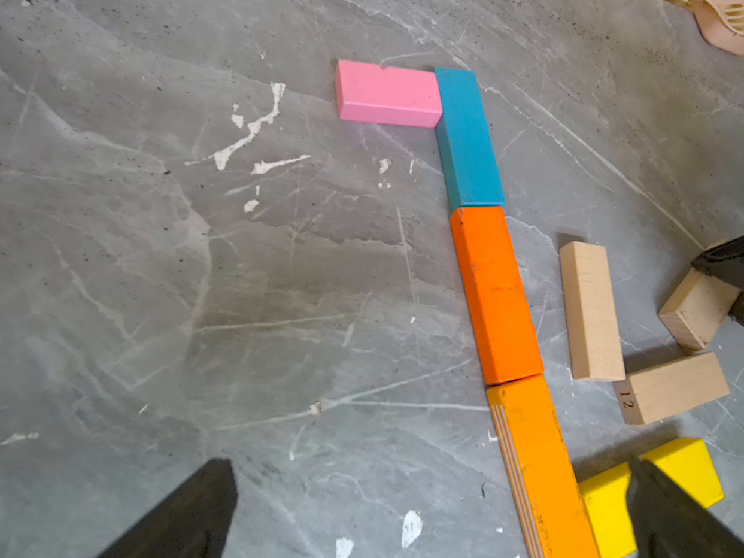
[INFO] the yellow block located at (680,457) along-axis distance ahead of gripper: 85 millimeters.
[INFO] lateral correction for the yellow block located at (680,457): 139 millimeters to the right.
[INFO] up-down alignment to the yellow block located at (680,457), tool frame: 101 millimeters down.
